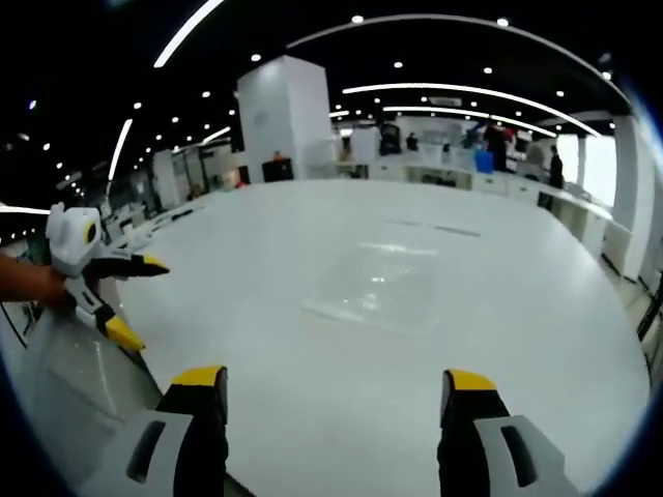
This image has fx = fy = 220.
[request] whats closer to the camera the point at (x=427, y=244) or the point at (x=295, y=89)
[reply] The point at (x=427, y=244)
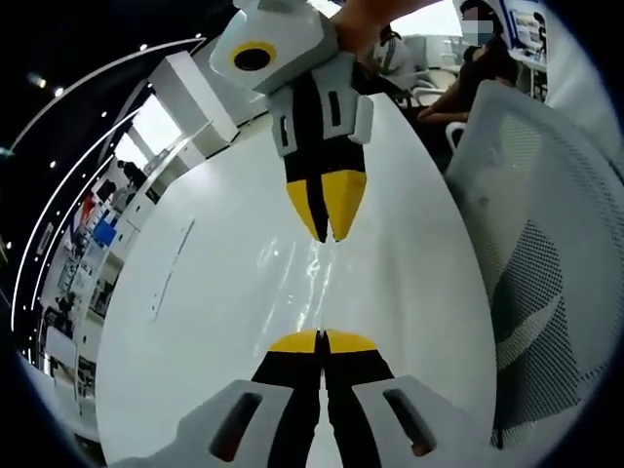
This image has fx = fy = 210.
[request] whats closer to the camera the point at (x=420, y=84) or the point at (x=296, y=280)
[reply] The point at (x=296, y=280)
